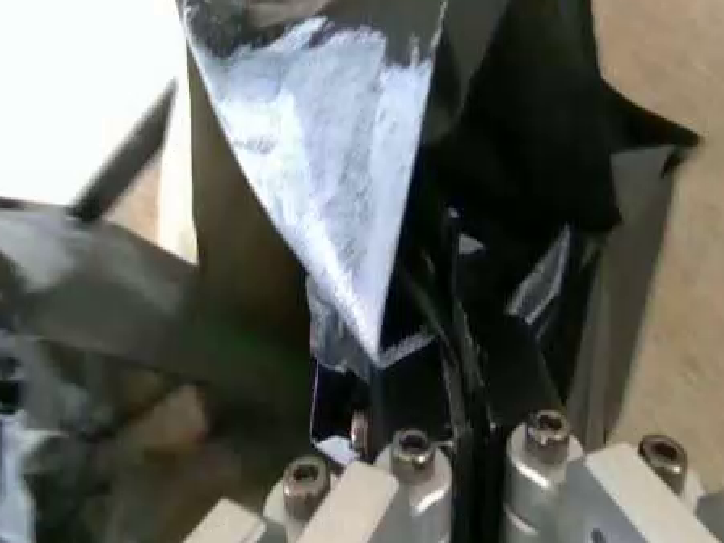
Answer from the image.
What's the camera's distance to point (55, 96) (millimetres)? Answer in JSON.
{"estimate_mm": 650}
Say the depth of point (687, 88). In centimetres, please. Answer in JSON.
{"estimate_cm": 40.1}
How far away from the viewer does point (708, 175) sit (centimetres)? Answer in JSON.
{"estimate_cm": 38.9}
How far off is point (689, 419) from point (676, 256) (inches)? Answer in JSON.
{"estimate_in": 3.7}
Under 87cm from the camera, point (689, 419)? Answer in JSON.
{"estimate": true}
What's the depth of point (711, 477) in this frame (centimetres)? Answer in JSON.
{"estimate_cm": 37.5}
